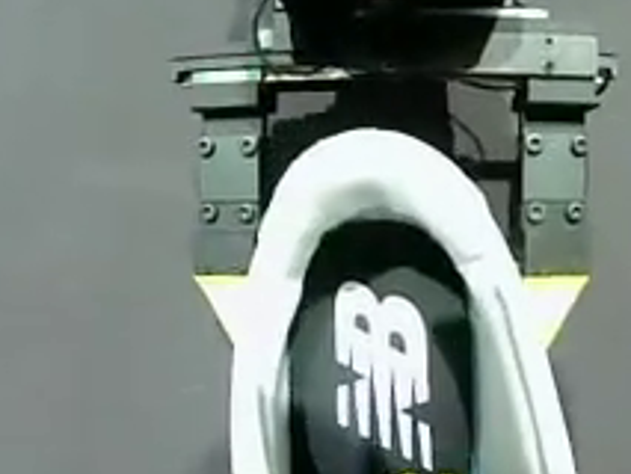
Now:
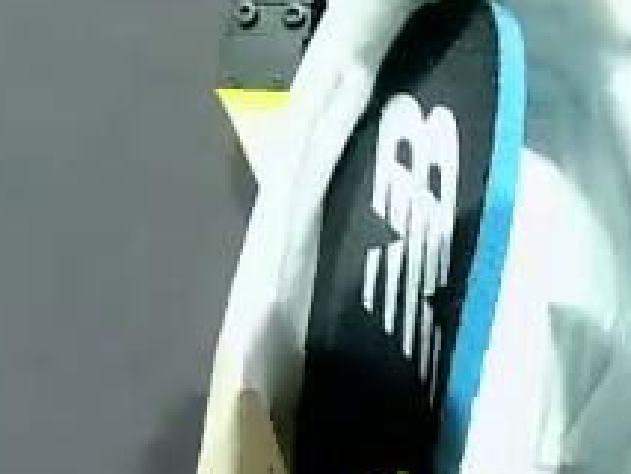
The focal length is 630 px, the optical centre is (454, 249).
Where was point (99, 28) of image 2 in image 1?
[83, 176]
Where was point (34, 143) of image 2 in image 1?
[42, 281]
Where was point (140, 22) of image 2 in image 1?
[118, 170]
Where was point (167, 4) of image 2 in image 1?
[138, 153]
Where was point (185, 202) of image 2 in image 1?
[171, 330]
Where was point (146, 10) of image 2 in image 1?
[121, 159]
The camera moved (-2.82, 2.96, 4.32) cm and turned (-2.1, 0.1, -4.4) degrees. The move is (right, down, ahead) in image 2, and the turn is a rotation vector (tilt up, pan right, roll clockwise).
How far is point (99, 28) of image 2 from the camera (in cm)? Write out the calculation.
In image 1: (83, 176)
Lens distortion: too large to triangulate
Depth by eye ≈ 20.1 cm
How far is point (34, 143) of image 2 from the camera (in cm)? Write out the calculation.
In image 1: (42, 281)
Lens distortion: too large to triangulate
Depth by eye ≈ 18.7 cm
